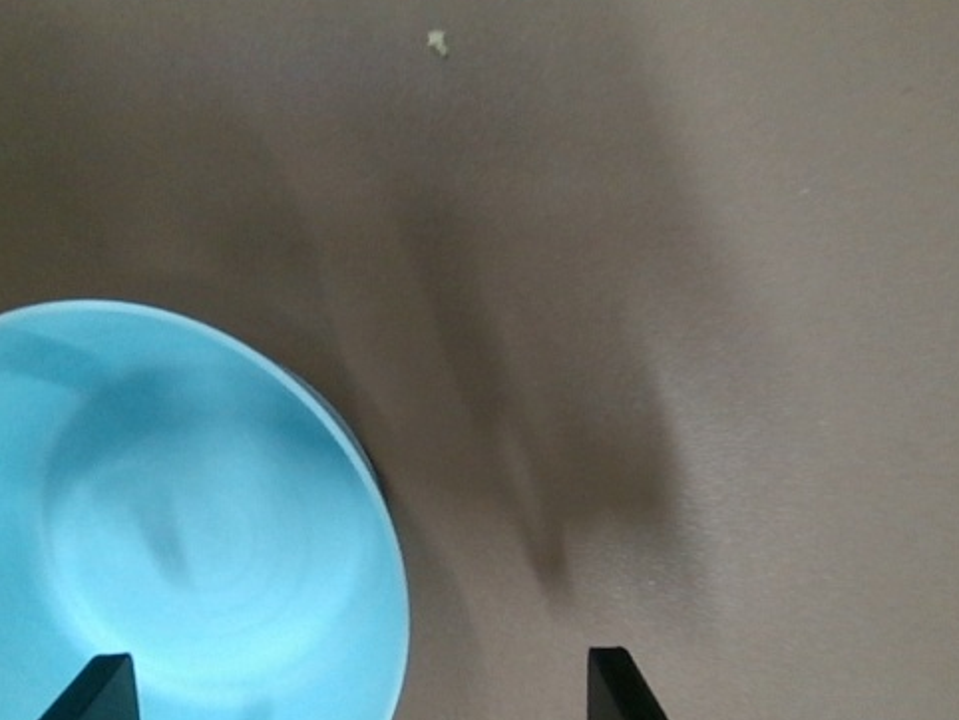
From the hand's current position, the blue bowl @ (128,583) is to the left.
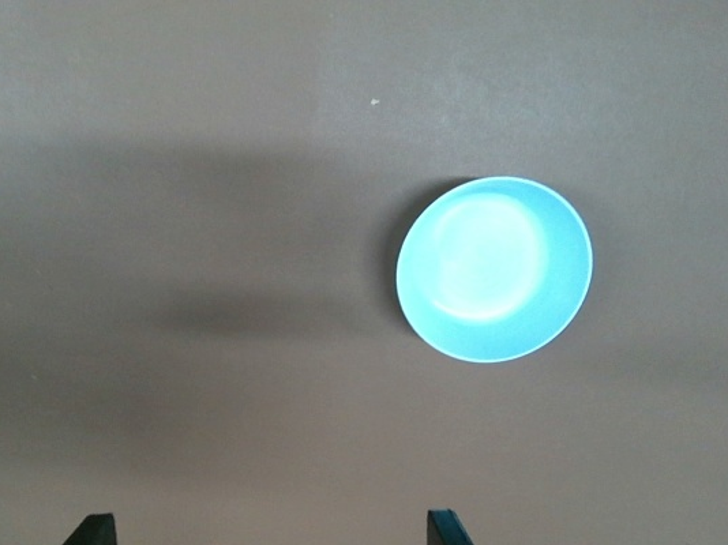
From the hand's current position, the sky blue bowl @ (495,270) is to the right.
